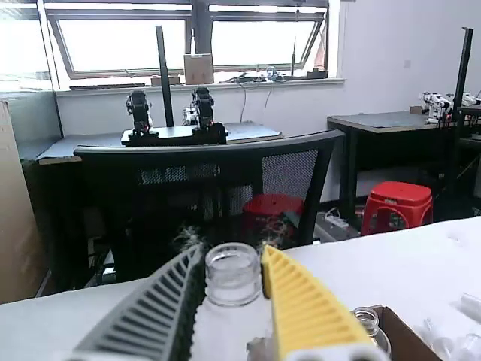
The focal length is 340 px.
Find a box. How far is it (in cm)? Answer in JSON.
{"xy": [198, 64], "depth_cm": 215.1}
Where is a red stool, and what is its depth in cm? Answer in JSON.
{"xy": [415, 206], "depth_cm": 161.0}
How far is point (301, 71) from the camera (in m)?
2.394
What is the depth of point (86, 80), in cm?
213.8
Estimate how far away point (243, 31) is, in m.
2.249
